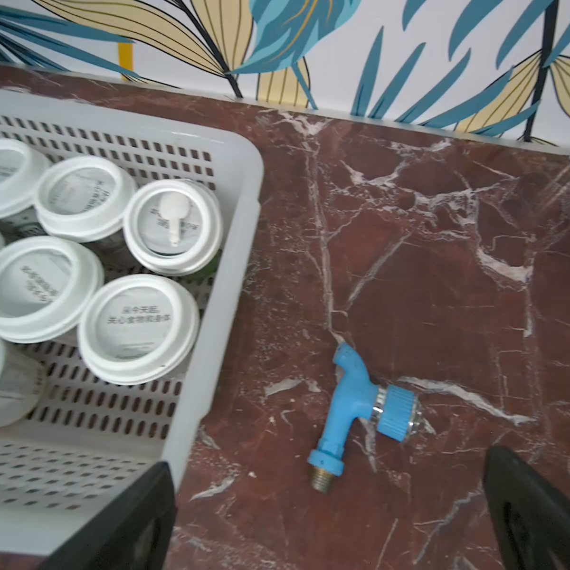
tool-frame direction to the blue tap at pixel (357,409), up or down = down
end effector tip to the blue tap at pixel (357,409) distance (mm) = 176
